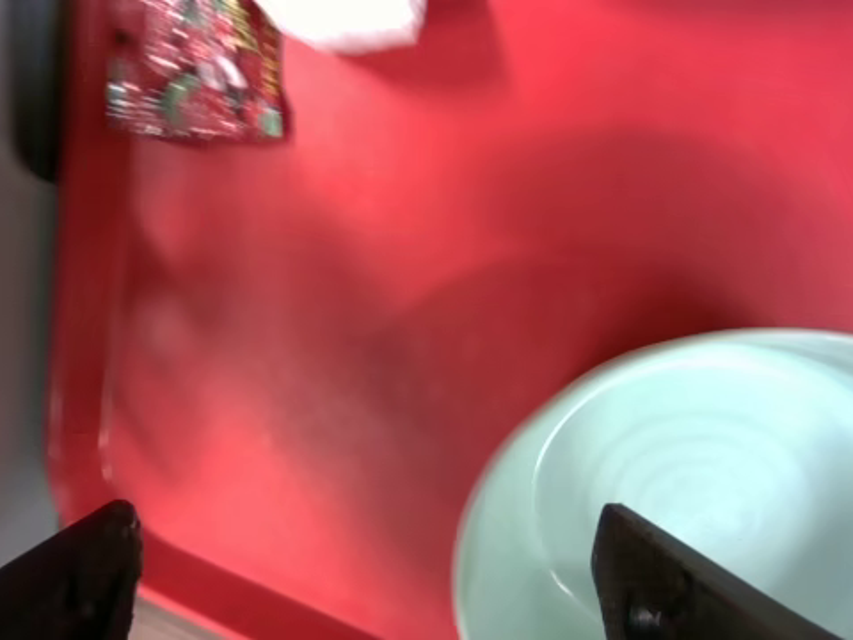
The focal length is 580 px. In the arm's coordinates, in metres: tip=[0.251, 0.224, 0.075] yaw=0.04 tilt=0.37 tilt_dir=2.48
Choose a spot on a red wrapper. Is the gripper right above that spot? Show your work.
Red wrapper: at (196, 50)
Where the gripper would land: (443, 386)
Gap right in the picture ≈ -0.072 m
Gap up in the picture ≈ 0.095 m
Picture right, in the arm's axes = (cos(yaw), sin(yaw)) = (cos(0.04), sin(0.04)) = (0.999, 0.040)
Picture up, in the arm's axes = (-sin(yaw), cos(yaw)) = (-0.040, 0.999)
Move = gap right · picture right + gap up · picture up = -0.072 · (0.999, 0.040) + 0.095 · (-0.040, 0.999) = (-0.076, 0.092) m
New position = tip + move = (0.251, 0.224) + (-0.076, 0.092) = (0.175, 0.316) m
Length of the move = √((-0.076)² + 0.092²) = 0.119 m
Lined up (within 0.02 m)? 0.119 ≥ 0.02, so no
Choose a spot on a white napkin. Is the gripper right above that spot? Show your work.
White napkin: at (349, 27)
Where the gripper would land: (443, 386)
Gap right in the picture ≈ -0.018 m
Gap up in the picture ≈ 0.091 m
Picture right, in the arm's axes = (cos(yaw), sin(yaw)) = (cos(0.04), sin(0.04)) = (0.999, 0.040)
Picture up, in the arm's axes = (-sin(yaw), cos(yaw)) = (-0.040, 0.999)
Move = gap right · picture right + gap up · picture up = -0.018 · (0.999, 0.040) + 0.091 · (-0.040, 0.999) = (-0.022, 0.090) m
New position = tip + move = (0.251, 0.224) + (-0.022, 0.090) = (0.229, 0.314) m
Length of the move = √((-0.022)² + 0.090²) = 0.093 m
Lined up (within 0.02 m)? 0.093 ≥ 0.02, so no
